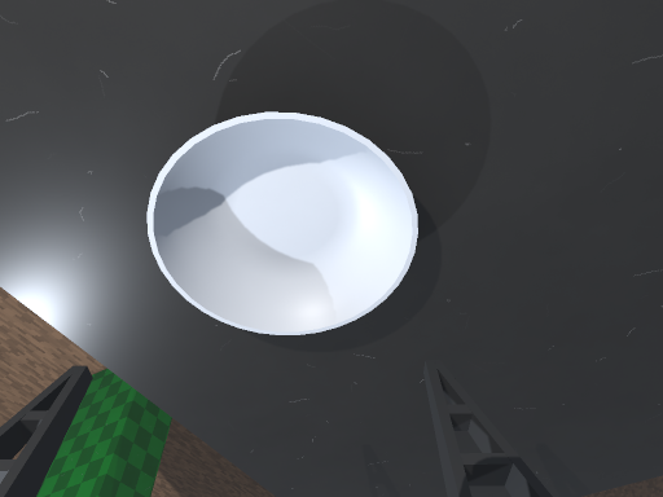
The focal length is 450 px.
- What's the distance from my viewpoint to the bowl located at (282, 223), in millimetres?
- roughly 261 millimetres
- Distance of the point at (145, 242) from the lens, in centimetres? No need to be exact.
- roughly 27 centimetres
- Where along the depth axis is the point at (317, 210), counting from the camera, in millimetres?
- roughly 257 millimetres
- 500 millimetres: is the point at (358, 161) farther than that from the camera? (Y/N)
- N
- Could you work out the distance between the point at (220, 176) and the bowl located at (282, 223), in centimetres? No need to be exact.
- roughly 4 centimetres
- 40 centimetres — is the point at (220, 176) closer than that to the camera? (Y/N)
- Y
